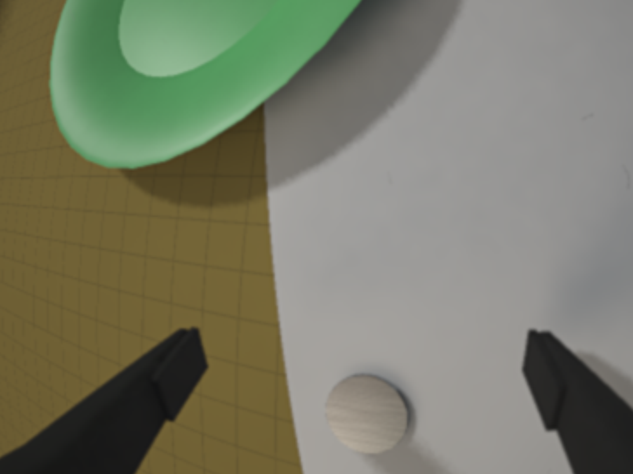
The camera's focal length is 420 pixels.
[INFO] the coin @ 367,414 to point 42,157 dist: 20 cm.
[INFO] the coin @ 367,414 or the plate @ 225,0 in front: The coin.
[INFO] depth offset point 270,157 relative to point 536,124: 3 cm.
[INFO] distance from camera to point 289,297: 12 cm.
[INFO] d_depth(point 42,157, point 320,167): 7 cm.
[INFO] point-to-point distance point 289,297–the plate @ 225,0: 11 cm.
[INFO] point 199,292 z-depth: 14 cm.
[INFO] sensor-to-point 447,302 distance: 10 cm.
